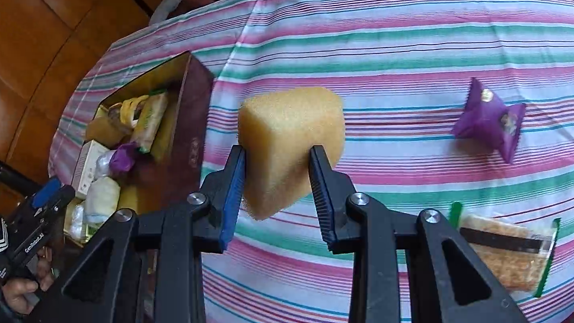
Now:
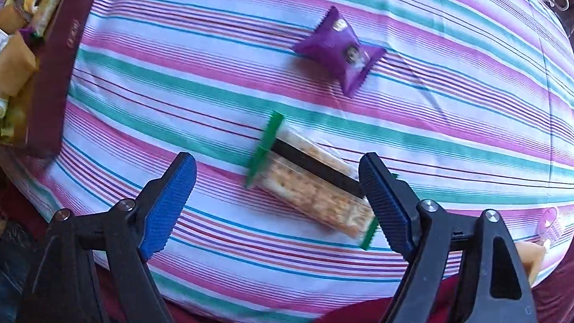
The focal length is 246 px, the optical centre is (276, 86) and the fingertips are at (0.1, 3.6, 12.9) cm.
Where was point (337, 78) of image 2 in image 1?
[497, 148]
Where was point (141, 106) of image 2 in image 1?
[297, 226]
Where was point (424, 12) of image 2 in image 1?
[534, 50]
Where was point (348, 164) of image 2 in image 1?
[521, 227]
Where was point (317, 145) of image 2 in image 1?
[496, 220]
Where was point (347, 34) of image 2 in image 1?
[496, 102]
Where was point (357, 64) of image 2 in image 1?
[511, 129]
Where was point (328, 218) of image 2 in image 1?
[511, 283]
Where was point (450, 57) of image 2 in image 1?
[567, 84]
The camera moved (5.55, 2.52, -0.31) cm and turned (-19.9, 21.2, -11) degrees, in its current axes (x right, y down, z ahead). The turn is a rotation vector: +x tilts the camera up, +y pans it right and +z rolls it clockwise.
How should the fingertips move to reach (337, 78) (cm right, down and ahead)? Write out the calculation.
Same point in image 1: (497, 148)
Lens distortion: too large to triangulate
Depth by eye ≈ 20.0 cm
Right of the camera = (x - centre x) × depth / focal length = (337 - 276) × 20.0 / 246 = 5.0 cm
Down from the camera = (y - centre y) × depth / focal length = (78 - 86) × 20.0 / 246 = -0.7 cm
Offset = (right, down, depth) - fingertips = (5.0, -0.7, 20.0) - (0.1, 3.6, 12.9) = (4.9, -4.3, 7.1) cm
If I closed now, would that point be between the fingertips? no
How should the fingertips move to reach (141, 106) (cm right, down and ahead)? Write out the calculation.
Same point in image 1: (297, 226)
Lens distortion: too large to triangulate
Depth by eye ≈ 19.9 cm
Right of the camera ≈ -12.3 cm
Down from the camera ≈ 1.8 cm
Offset = (right, down, depth) - fingertips = (-12.3, 1.8, 19.9) - (0.1, 3.6, 12.9) = (-12.4, -1.8, 7.0) cm
If I closed now, would that point be between the fingertips? no
